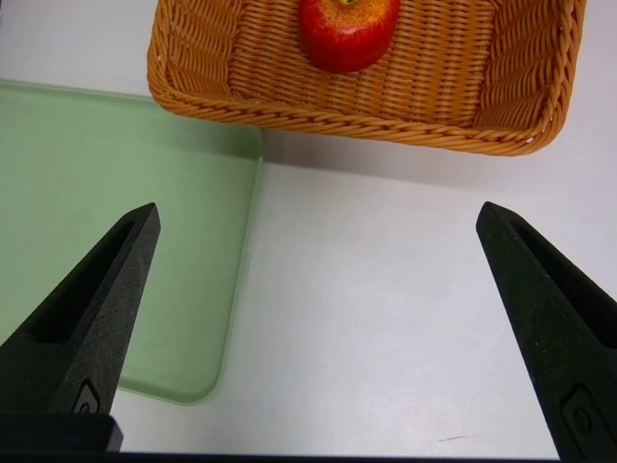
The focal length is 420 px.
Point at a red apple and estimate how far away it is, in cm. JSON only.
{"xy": [344, 26], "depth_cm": 30.1}
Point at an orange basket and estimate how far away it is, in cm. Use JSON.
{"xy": [464, 90], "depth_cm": 35.1}
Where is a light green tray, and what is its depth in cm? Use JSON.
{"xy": [30, 159], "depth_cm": 41.7}
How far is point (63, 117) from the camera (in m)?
0.416
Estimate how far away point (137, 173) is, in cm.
39.9
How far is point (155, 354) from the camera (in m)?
0.381
